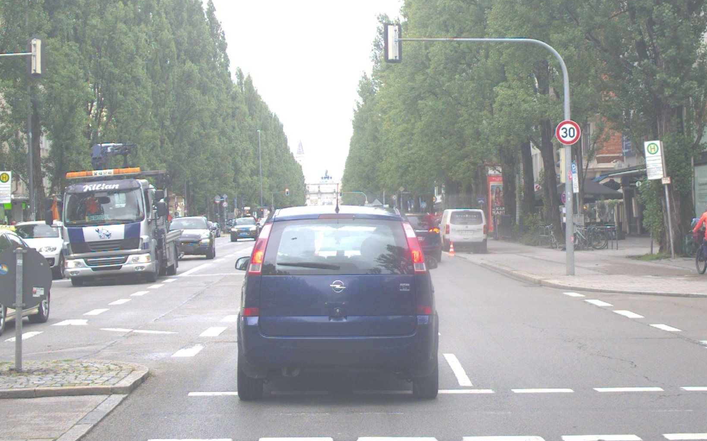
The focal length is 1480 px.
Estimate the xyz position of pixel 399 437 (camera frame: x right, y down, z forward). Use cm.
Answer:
(33, 156, 1073)

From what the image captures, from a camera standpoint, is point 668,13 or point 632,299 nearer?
point 632,299

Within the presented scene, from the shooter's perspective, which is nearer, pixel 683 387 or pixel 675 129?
pixel 683 387

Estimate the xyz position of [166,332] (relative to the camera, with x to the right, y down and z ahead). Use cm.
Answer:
(-261, 155, 2067)

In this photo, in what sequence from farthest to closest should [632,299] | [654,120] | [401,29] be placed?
[654,120] > [401,29] > [632,299]

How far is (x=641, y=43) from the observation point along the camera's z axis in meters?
45.4

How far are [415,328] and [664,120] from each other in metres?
36.0

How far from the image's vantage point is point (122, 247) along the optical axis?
36422 millimetres

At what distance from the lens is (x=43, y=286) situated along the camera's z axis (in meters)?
14.0

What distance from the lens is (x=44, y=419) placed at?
11485 mm

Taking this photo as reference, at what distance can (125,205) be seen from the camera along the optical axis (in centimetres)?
3793

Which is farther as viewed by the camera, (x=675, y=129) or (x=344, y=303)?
(x=675, y=129)

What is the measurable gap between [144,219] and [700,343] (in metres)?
20.8

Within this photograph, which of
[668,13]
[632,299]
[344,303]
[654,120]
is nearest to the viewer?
[344,303]

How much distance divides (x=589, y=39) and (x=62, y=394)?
33311 mm

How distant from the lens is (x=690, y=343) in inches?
718

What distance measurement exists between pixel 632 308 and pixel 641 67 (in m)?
21.0

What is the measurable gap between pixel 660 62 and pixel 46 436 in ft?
121

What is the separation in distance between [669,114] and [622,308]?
20.5 meters

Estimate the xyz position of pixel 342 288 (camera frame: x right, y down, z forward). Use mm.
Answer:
(-85, 528, 11513)

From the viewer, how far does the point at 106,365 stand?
1483cm

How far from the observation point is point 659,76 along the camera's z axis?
1771 inches

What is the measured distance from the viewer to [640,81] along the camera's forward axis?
149ft
